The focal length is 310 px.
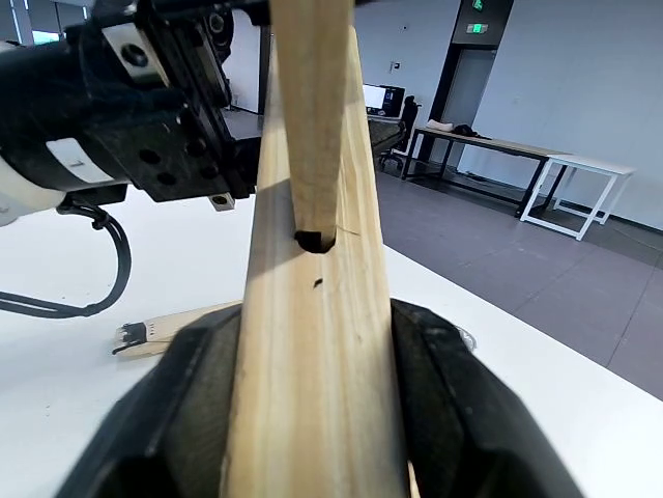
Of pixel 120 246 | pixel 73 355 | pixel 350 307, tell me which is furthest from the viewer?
pixel 73 355

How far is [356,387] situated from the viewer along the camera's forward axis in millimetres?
77

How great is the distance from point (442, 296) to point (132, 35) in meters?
0.441

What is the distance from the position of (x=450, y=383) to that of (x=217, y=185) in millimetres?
128

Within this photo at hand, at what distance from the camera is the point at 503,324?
42.4 cm

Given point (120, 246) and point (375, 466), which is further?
point (120, 246)

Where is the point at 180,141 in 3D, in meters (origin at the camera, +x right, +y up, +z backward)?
(-0.058, 0.050, -0.123)

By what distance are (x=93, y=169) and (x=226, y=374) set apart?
126 millimetres

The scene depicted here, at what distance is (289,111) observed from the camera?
0.211 ft

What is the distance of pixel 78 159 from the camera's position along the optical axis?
5.34 inches

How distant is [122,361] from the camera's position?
0.280m

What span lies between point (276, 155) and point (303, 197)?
0.043 meters

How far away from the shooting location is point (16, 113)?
120 millimetres

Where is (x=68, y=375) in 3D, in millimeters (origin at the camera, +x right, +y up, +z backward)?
(-219, -88, -263)

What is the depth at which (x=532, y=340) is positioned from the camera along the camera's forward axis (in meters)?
0.402

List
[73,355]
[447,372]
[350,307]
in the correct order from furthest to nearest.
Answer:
[73,355] → [350,307] → [447,372]

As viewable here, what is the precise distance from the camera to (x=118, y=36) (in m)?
0.102

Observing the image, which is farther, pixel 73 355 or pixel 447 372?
pixel 73 355

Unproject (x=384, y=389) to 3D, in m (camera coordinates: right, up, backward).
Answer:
(0.014, -0.029, -0.077)

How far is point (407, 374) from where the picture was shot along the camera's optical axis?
76mm

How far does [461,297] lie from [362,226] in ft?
1.343

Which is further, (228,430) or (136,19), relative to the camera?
(136,19)

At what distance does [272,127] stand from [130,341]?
0.264 metres
